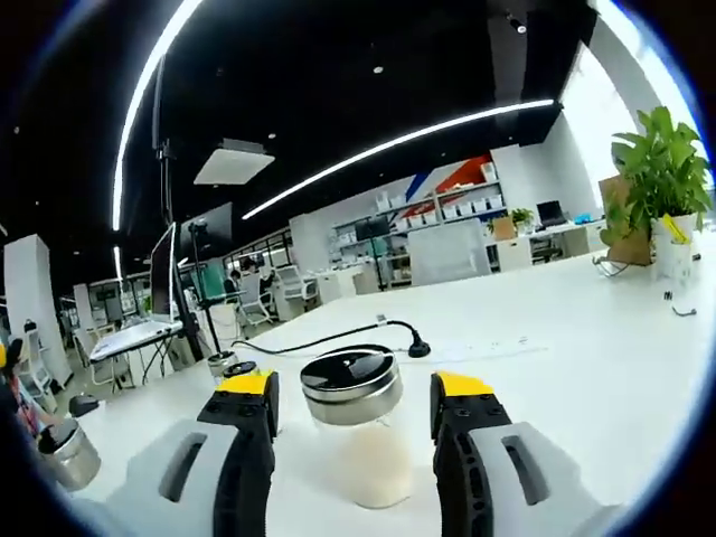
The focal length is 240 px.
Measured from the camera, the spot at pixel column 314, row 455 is 0.17 m away.
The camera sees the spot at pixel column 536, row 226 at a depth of 2.30 m.
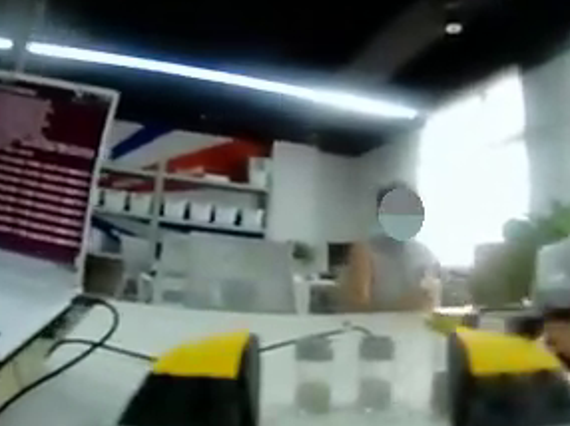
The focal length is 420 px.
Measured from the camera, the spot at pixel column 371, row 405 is 0.46 m away.
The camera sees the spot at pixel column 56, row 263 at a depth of 0.41 m.
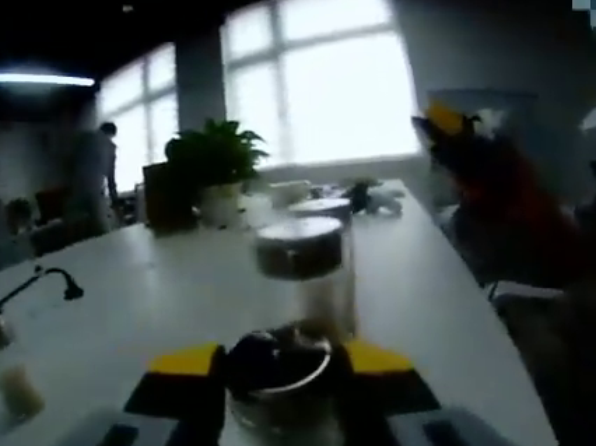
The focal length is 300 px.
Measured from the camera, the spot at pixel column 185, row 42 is 2.86 m away.
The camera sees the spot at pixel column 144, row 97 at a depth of 3.24 m.
